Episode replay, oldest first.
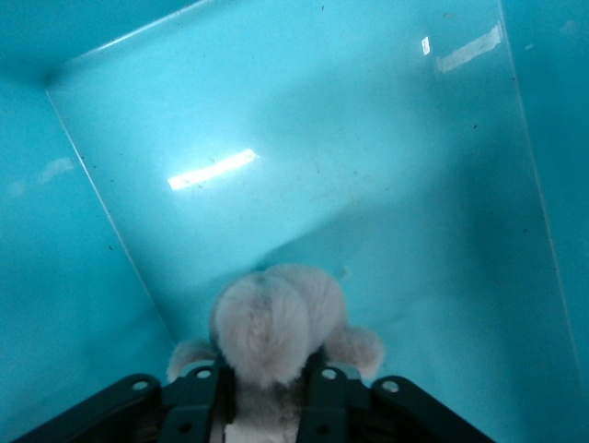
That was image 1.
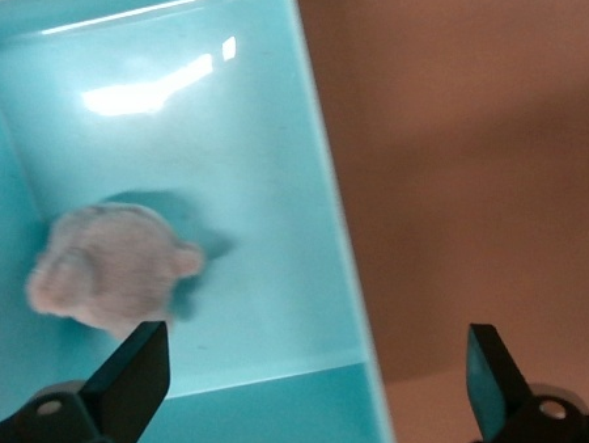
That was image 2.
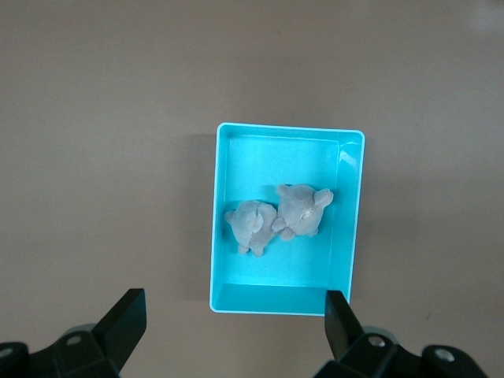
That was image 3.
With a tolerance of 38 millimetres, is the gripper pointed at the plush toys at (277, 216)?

No

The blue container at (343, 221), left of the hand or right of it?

Right

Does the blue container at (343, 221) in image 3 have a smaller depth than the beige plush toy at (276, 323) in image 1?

No

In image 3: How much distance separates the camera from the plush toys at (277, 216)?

~561 millimetres

